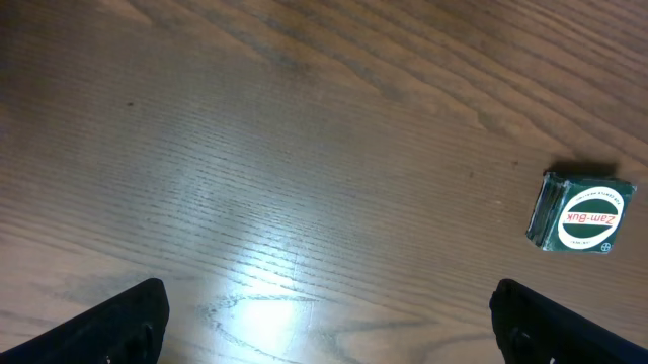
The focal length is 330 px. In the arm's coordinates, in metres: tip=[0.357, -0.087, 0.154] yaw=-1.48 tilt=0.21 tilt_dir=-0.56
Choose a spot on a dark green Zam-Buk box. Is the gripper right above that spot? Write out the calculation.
Dark green Zam-Buk box: pixel (581, 205)
Spot straight below the gripper: (297, 165)
Offset right in the image ~ 0.222 m
Offset up in the image ~ -0.029 m
Image right, in the arm's axes = (cos(yaw), sin(yaw)) = (cos(-1.48), sin(-1.48)) = (0.091, -0.996)
Image up, in the arm's axes = (-sin(yaw), cos(yaw)) = (0.996, 0.091)
Move = offset right * image right + offset up * image up = 0.222 * (0.091, -0.996) + (-0.029) * (0.996, 0.091) = (-0.009, -0.224) m
Goal = tip + move = (0.357, -0.087) + (-0.009, -0.224) = (0.348, -0.311) m
Length of the move = sqrt((-0.009)**2 + (-0.224)**2) = 0.224 m
Lined up (within 0.02 m)? 0.224 >= 0.02, so no
